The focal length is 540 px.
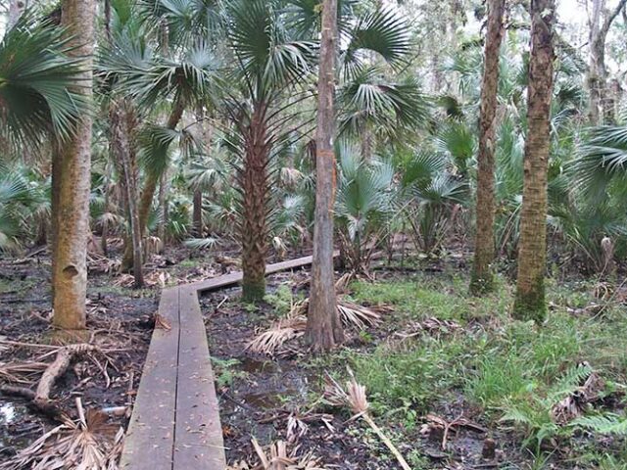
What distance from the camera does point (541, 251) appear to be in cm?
571

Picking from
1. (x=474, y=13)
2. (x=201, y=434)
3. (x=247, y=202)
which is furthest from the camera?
(x=474, y=13)

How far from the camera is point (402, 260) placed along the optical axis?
35.2 feet

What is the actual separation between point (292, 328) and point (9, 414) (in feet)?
9.69

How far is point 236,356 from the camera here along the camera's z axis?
5552 mm

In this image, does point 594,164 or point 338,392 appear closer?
point 338,392

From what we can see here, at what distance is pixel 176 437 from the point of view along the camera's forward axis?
10.5ft

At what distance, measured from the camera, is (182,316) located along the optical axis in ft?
21.6

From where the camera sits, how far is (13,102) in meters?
4.31

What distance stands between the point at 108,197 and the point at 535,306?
1007 cm

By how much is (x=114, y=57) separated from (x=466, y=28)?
22632 mm

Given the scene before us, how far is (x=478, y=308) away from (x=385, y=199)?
3.23 meters

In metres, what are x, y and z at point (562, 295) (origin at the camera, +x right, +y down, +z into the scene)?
(3.44, 0.83, 7.50)

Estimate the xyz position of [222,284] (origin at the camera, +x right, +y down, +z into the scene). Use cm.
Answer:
(-158, 86, 930)

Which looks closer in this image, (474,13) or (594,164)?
(594,164)

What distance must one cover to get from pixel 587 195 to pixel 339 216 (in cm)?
401

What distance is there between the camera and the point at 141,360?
17.0ft

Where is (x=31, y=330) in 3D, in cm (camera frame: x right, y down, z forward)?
(-319, 108, 597)

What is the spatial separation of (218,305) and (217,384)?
341 cm

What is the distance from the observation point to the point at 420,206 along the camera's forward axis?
403 inches

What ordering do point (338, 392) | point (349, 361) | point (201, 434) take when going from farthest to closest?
point (349, 361) > point (338, 392) > point (201, 434)

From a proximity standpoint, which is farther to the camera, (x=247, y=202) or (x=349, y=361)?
(x=247, y=202)

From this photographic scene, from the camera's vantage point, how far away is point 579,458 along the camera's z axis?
122 inches
